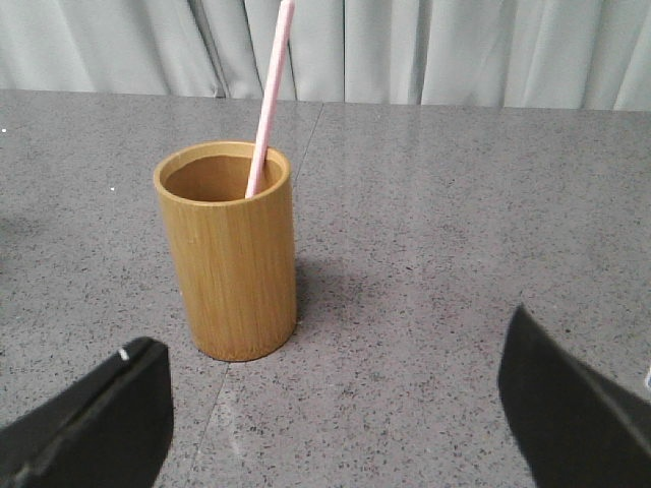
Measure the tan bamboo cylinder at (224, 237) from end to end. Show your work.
Real span ≈ 14.9 cm
Endpoints: (220, 141), (230, 360)
Span in pixels = sqrt((230 - 220)^2 + (360 - 141)^2) = 219 px
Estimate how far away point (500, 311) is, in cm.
38.4
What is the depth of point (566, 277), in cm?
41.3
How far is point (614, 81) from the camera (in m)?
0.67
